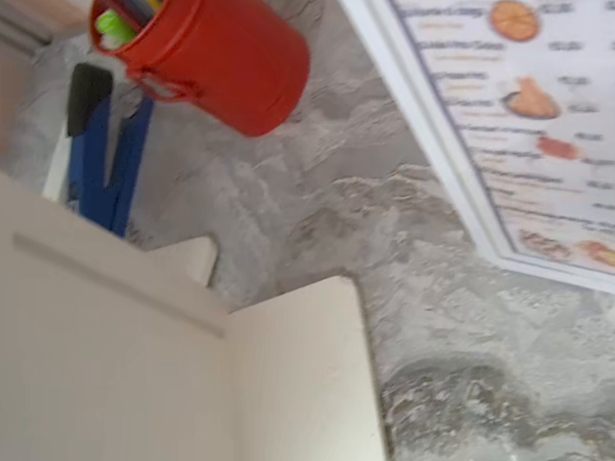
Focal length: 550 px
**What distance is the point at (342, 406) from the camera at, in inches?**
13.2

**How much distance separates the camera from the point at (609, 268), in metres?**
0.233

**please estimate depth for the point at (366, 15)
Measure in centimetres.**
20.1

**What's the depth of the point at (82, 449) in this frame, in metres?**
0.259

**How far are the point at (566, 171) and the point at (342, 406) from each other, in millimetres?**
198

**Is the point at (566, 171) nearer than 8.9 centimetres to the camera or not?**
No.

